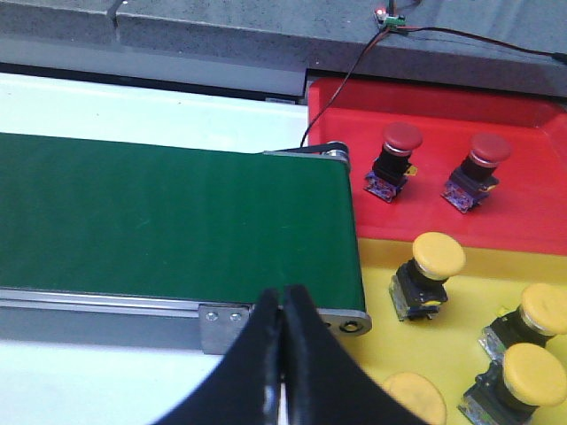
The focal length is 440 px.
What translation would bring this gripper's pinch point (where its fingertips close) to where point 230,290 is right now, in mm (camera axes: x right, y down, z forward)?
(-36, 27, 172)

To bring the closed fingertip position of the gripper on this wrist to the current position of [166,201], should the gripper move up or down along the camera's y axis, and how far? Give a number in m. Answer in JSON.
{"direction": "up", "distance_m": 0.033}

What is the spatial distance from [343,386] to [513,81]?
54.1cm

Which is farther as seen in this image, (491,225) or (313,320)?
(491,225)

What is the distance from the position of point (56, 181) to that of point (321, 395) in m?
0.329

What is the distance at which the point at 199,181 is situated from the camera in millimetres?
354

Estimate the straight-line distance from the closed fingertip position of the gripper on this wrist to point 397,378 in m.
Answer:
0.166

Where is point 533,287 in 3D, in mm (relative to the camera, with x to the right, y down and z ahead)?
(175, 59, 304)

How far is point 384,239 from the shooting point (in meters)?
0.379

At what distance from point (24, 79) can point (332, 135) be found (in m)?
0.389

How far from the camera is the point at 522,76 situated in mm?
507

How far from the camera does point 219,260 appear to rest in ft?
0.998

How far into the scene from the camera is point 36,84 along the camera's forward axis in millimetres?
544

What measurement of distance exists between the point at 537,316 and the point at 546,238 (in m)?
0.175

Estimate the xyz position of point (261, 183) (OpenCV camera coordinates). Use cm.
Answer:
(-1.6, -1.5, 36.0)

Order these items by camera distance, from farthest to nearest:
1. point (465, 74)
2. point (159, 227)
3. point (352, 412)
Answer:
point (465, 74) > point (159, 227) > point (352, 412)

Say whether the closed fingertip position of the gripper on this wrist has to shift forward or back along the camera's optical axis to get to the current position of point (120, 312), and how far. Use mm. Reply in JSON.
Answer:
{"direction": "forward", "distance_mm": 168}

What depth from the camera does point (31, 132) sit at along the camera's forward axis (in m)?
0.484

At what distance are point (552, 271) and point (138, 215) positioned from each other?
35.7cm

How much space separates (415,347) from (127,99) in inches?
16.79

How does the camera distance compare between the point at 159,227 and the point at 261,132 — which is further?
the point at 261,132

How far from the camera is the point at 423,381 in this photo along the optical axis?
0.252 m

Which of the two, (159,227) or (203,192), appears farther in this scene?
(203,192)

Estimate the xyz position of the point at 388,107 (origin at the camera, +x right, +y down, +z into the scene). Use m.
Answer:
(0.136, -0.120, 0.554)

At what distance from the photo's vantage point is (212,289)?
0.288 meters

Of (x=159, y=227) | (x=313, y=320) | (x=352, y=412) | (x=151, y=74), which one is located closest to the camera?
(x=352, y=412)

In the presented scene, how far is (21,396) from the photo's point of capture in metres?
0.298
